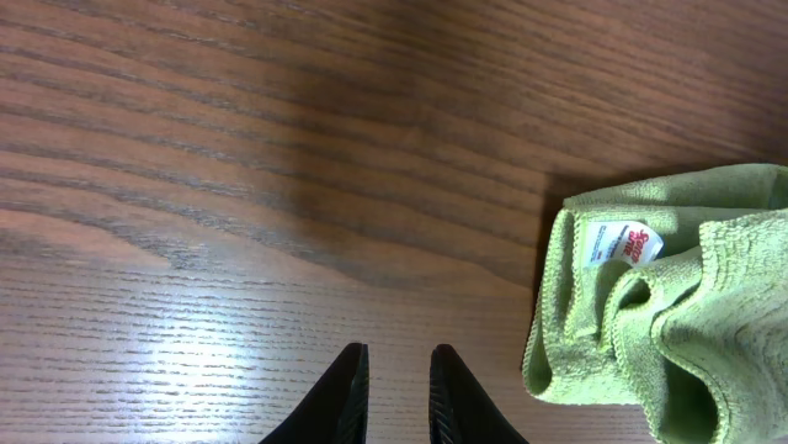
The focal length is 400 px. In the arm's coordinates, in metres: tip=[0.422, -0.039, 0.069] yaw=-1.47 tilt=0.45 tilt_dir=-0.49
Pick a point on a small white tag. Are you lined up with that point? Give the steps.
Small white tag: pixel (619, 241)
Spot straight below the gripper: (346, 284)
Gap right in the picture ≈ 0.111 m
Gap up in the picture ≈ 0.021 m
Picture right, in the arm's axes = (cos(yaw), sin(yaw)) = (cos(-1.47), sin(-1.47)) = (0.101, -0.995)
Picture up, in the arm's axes = (-sin(yaw), cos(yaw)) = (0.995, 0.101)
Move = gap right · picture right + gap up · picture up = 0.111 · (0.101, -0.995) + 0.021 · (0.995, 0.101) = (0.032, -0.108) m
New position = tip + move = (0.422, -0.039) + (0.032, -0.108) = (0.454, -0.147) m
Distance to move = √(0.032² + (-0.108)²) = 0.113 m
Lined up (within 0.02 m)? 0.113 ≥ 0.02, so no
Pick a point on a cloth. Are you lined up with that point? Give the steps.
Cloth: pixel (660, 333)
Spot straight below the gripper: (346, 284)
Gap right in the picture ≈ 0.135 m
Gap up in the picture ≈ -0.022 m
Picture right, in the arm's axes = (cos(yaw), sin(yaw)) = (cos(-1.47), sin(-1.47)) = (0.101, -0.995)
Picture up, in the arm's axes = (-sin(yaw), cos(yaw)) = (0.995, 0.101)
Move = gap right · picture right + gap up · picture up = 0.135 · (0.101, -0.995) + (-0.022) · (0.995, 0.101) = (-0.008, -0.137) m
New position = tip + move = (0.422, -0.039) + (-0.008, -0.137) = (0.414, -0.176) m
Distance to move = √((-0.008)² + (-0.137)²) = 0.137 m
Lined up (within 0.02 m)? 0.137 ≥ 0.02, so no
